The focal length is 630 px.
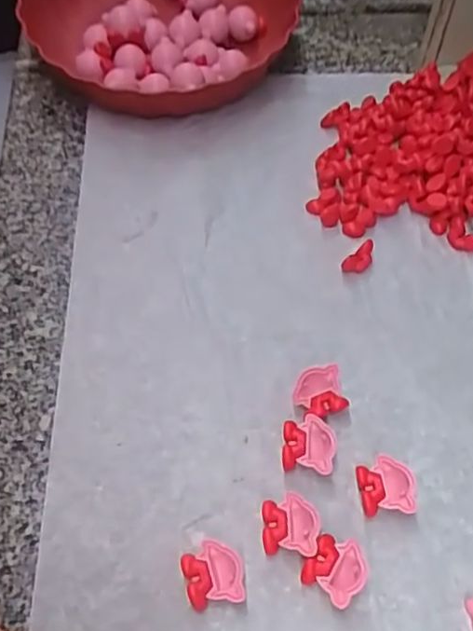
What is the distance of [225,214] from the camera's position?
50.9 centimetres

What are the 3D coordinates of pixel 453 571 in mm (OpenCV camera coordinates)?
(128, 150, 355)

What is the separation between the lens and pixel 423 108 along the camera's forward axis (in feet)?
1.83

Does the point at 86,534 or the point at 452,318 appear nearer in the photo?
the point at 86,534

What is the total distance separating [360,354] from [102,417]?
18.2 cm

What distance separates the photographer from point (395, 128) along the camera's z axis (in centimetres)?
54.8

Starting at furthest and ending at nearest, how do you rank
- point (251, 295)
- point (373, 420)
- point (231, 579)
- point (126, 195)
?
1. point (126, 195)
2. point (251, 295)
3. point (373, 420)
4. point (231, 579)

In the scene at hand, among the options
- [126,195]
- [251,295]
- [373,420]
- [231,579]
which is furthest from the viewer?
[126,195]

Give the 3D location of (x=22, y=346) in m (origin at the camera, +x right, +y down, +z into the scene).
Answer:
(-0.150, 0.022, 0.439)

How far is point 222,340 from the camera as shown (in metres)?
0.44

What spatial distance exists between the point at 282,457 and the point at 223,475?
3.9cm

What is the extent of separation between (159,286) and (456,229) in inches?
9.19

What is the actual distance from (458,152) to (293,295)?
0.18 metres

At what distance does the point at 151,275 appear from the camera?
47.0 centimetres

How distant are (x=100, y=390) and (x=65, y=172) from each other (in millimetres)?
212

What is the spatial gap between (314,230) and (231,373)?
0.15 m

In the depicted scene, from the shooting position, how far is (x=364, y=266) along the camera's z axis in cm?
48.5

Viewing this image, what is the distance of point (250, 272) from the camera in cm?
47.2

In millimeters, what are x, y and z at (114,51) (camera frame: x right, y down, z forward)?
(-109, -232, 585)

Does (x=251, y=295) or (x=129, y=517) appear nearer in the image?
(x=129, y=517)

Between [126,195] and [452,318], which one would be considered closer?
[452,318]

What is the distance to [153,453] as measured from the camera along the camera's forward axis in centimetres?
39.5

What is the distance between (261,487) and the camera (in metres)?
0.38
